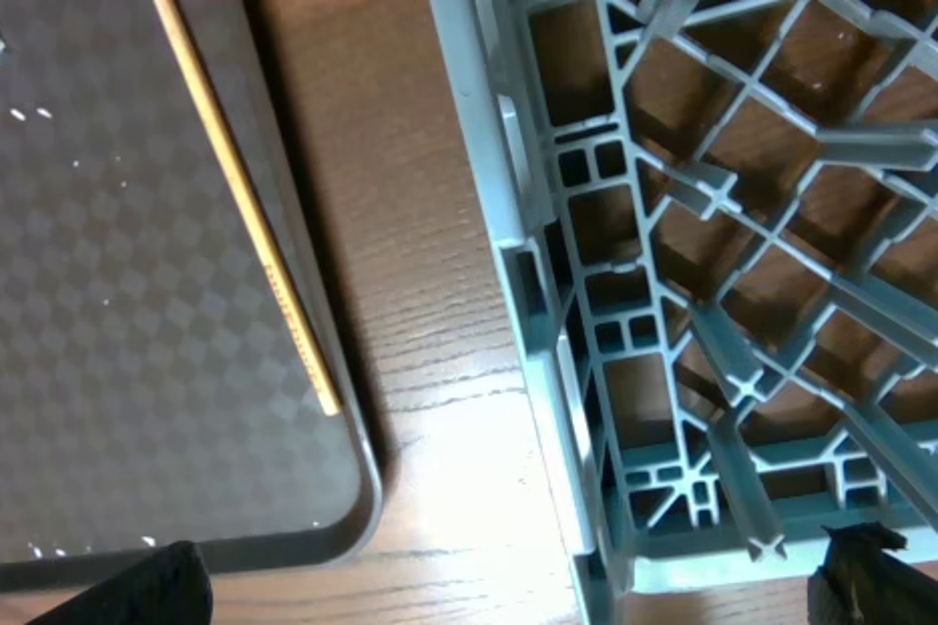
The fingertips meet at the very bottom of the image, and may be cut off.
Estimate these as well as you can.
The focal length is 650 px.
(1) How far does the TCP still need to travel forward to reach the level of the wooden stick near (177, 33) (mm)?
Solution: Looks like 213 mm.
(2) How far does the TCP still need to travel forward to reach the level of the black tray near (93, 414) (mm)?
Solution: Looks like 210 mm.
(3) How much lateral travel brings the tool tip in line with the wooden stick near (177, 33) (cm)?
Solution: 12.9 cm to the left, approximately.
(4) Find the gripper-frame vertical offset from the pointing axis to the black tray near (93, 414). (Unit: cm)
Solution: It's 8.9 cm down in the gripper's frame.
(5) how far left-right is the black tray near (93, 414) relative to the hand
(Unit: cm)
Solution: From here, 20.5 cm to the left.
